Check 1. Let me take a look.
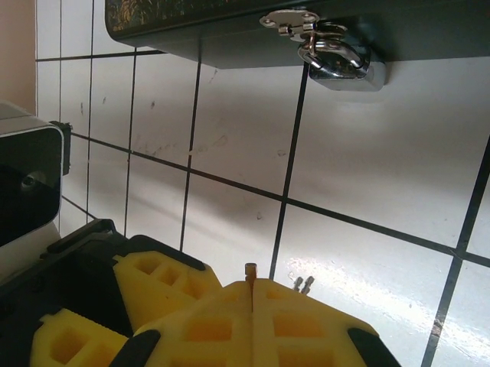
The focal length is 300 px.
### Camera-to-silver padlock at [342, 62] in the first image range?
roughly 0.137 m

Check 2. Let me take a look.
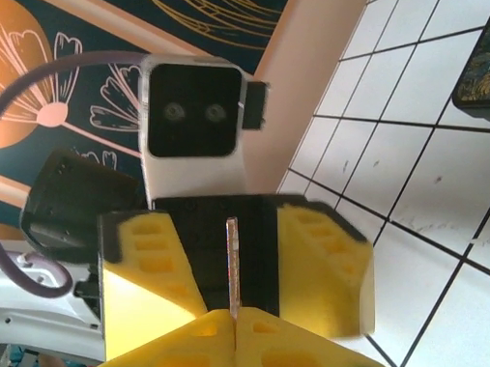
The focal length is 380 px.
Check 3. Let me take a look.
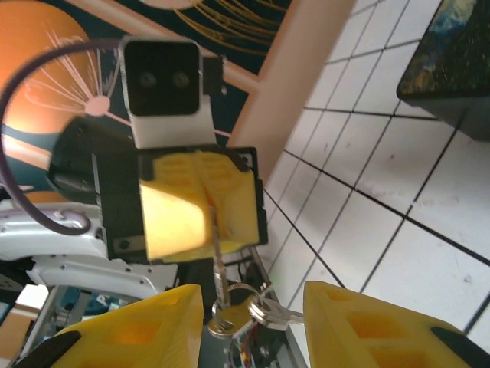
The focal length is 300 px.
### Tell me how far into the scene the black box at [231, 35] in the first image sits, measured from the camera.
roughly 0.136 m

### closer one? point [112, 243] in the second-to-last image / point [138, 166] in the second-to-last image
point [112, 243] in the second-to-last image

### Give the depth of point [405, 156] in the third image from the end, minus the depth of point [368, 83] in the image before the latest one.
-0.379 m

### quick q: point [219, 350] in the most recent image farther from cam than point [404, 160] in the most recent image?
yes

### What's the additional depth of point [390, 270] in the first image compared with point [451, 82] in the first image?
roughly 0.024 m

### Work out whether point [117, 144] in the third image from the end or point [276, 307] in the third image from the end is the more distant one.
point [117, 144] in the third image from the end

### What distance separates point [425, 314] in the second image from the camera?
roughly 0.298 m

